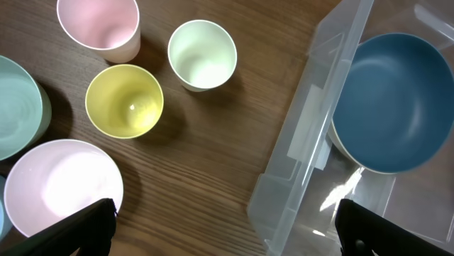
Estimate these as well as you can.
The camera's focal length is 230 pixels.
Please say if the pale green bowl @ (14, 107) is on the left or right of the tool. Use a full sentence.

The pale green bowl @ (14, 107) lies to the gripper's left.

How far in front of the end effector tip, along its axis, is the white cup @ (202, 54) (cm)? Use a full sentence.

The approach-axis offset between the TCP and the white cup @ (202, 54) is 27.1 cm.

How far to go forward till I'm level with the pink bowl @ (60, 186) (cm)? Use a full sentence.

For the fingertips to be even with the pink bowl @ (60, 186), the arm must advance 15.9 cm.

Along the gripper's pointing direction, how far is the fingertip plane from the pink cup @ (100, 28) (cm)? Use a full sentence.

The forward offset of the pink cup @ (100, 28) from the gripper's fingertips along the approach axis is 26.1 cm.

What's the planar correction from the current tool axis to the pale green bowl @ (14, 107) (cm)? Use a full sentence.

Aligning the claw with the pale green bowl @ (14, 107) in gripper coordinates takes 26.6 cm left and 2.9 cm down.

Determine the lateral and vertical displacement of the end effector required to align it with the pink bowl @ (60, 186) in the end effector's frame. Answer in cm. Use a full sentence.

The sideways and vertical offset from the gripper's axis to the pink bowl @ (60, 186) is 21.4 cm left and 12.4 cm down.

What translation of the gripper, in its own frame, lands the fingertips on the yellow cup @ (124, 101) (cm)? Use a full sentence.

Measured from the fingertips in the end effector's frame, the yellow cup @ (124, 101) lies 13.9 cm left, 3.1 cm down and 22.4 cm forward.

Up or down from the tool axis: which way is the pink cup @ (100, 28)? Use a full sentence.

In the gripper frame, the vertical direction toward the pink cup @ (100, 28) is up.

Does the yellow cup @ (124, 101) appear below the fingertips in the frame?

No.

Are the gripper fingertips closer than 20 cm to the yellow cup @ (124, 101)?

no

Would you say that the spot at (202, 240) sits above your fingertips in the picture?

No.

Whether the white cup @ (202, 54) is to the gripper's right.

no

